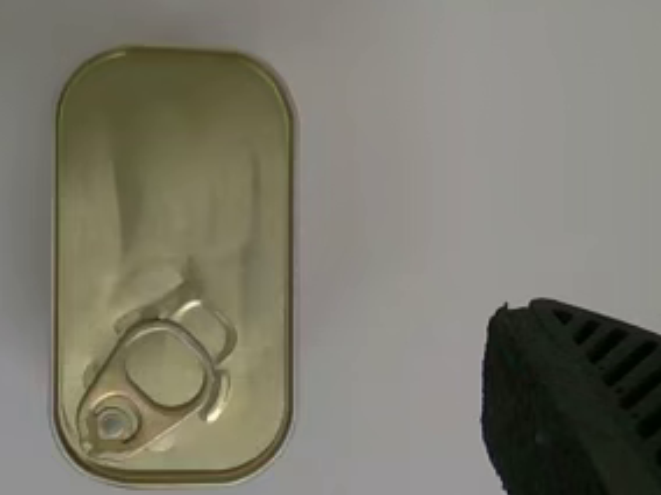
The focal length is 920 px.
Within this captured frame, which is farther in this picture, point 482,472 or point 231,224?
point 482,472

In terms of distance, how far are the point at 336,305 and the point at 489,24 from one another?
0.097 metres

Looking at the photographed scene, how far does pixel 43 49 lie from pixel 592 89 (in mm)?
164

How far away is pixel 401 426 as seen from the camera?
0.879 feet

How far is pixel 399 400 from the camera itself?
0.268m

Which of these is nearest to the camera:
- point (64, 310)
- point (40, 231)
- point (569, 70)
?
point (64, 310)

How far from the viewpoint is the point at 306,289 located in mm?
263

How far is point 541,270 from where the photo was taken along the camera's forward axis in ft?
0.924

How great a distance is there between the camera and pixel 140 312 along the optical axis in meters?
0.206

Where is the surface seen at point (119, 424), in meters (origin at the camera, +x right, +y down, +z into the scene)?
(-0.048, 0.040, 0.204)

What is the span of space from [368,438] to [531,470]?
166 millimetres

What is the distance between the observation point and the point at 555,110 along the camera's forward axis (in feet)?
0.938

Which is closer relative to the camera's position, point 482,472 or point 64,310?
point 64,310

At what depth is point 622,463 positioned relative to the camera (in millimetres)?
85

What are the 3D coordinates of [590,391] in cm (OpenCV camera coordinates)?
(2.6, 1.5, 9.6)

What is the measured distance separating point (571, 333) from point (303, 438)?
16.3 centimetres

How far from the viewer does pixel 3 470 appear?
0.785 feet

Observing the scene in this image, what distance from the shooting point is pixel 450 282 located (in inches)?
10.79

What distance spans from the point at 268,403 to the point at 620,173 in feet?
0.465

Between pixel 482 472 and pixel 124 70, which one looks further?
pixel 482 472

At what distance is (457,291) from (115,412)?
0.114 m

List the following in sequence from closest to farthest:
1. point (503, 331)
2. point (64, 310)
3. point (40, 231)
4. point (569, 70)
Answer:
point (503, 331)
point (64, 310)
point (40, 231)
point (569, 70)

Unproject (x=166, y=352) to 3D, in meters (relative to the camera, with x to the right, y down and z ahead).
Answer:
(-0.038, 0.024, 0.207)
